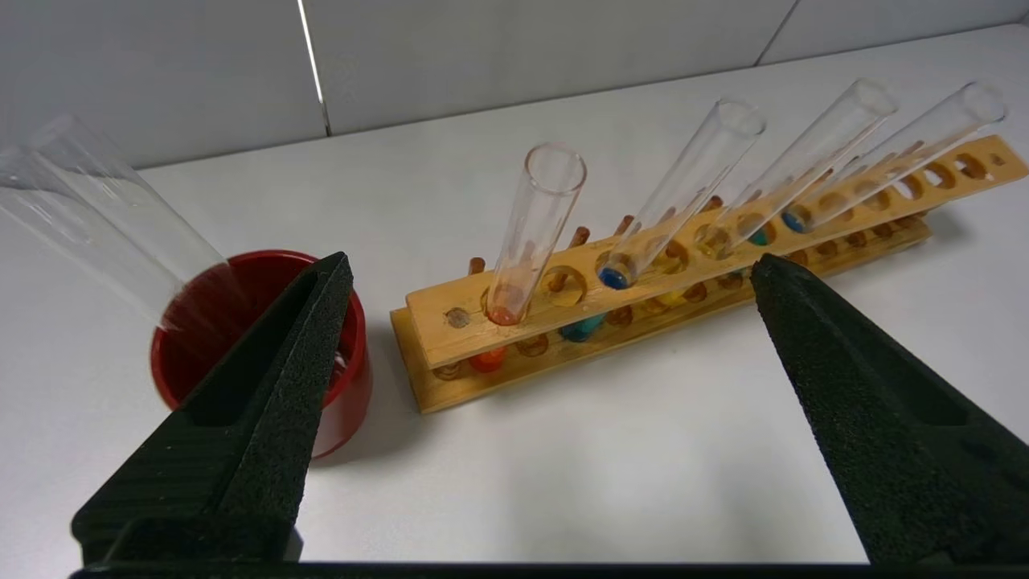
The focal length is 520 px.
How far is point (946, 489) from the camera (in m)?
0.067
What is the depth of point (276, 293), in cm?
24.3
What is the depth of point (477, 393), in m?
0.293
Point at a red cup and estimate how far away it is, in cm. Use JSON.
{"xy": [269, 268], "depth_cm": 23.1}
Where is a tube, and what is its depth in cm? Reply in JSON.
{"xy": [848, 121], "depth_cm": 19.2}
